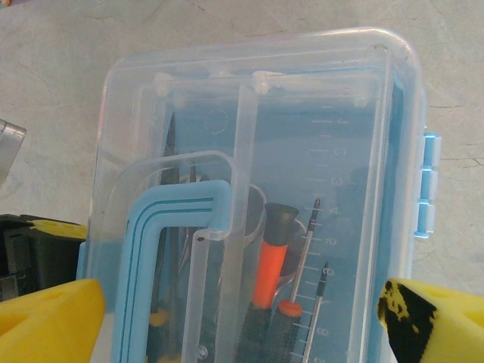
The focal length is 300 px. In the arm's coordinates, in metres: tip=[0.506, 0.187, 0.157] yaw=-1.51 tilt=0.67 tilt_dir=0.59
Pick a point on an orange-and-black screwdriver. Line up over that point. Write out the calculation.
Orange-and-black screwdriver: at (262, 293)
Spot straight below the gripper: (312, 247)
Error right in the picture ≈ -0.009 m
Error up in the picture ≈ -0.010 m
Picture right, in the arm's axes = (cos(yaw), sin(yaw)) = (cos(-1.51), sin(-1.51)) = (0.061, -0.998)
Picture up, in the arm's axes = (-sin(yaw), cos(yaw)) = (0.998, 0.061)
Move = error right × picture right + error up × picture up = -0.009 × (0.061, -0.998) + (-0.010) × (0.998, 0.061) = (-0.011, 0.008) m
Target = tip + move = (0.506, 0.187) + (-0.011, 0.008) = (0.495, 0.195) m
Distance to move = √((-0.011)² + 0.008²) = 0.014 m
Lined up already (within 0.02 m)? 0.014 < 0.02, so yes
